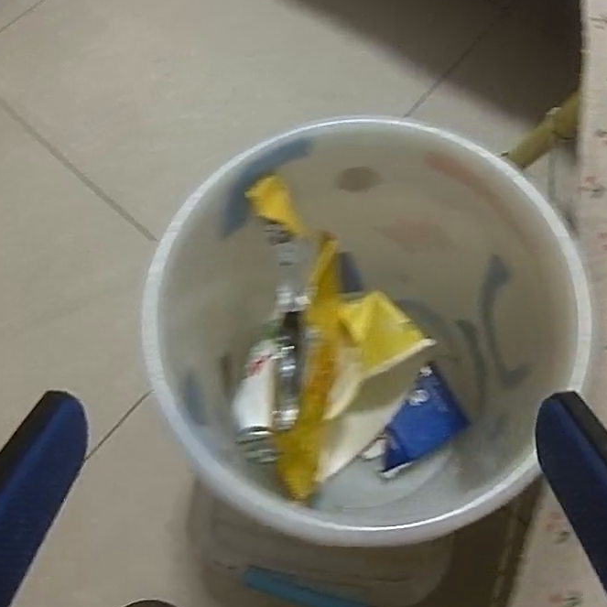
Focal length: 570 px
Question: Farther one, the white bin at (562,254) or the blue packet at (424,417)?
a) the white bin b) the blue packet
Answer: b) the blue packet

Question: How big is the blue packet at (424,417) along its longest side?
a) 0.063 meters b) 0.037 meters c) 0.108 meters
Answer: a) 0.063 meters

